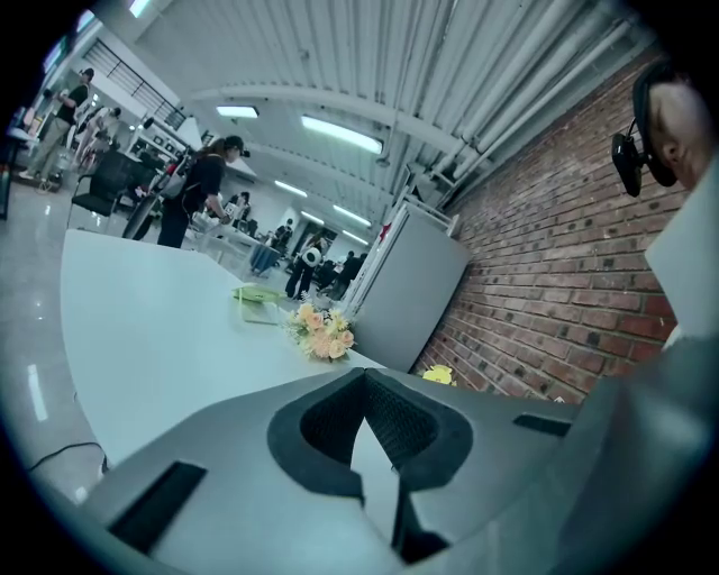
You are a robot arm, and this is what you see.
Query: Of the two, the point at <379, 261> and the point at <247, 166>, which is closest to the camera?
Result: The point at <379, 261> sits closer.
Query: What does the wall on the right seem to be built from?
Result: Reddish-brown bricks
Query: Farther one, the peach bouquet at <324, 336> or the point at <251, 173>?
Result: The point at <251, 173>, I'd say.
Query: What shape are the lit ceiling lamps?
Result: They are long, narrow rectangles.
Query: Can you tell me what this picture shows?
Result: A fisheye view over a gripper shows a white table with a bunch of peach and yellow flowers, in a busy indoor workspace with several people in the background.
